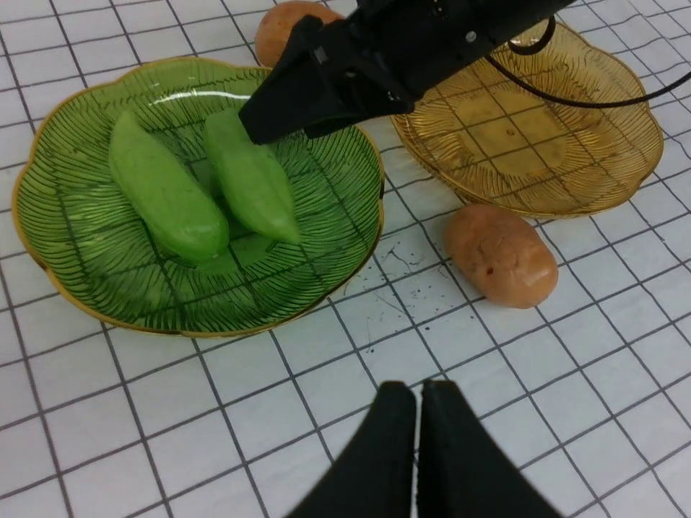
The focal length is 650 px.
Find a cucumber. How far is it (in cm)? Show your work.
Location: (183, 217)
Edges: (112, 132), (213, 257)
Size in pixels = √((213 − 112)² + (257 − 132)²) = 161 px
True size ≈ 11.7 cm
Distance from the camera = focal length × true size ÷ size in pixels = 650 × 11.7 ÷ 161 = 47.2 cm
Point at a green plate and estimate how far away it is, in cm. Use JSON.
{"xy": [129, 282], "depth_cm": 44.5}
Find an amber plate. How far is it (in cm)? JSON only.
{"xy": [546, 159], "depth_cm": 59.2}
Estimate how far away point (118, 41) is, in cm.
57.4
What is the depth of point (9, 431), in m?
0.382
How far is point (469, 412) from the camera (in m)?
0.100
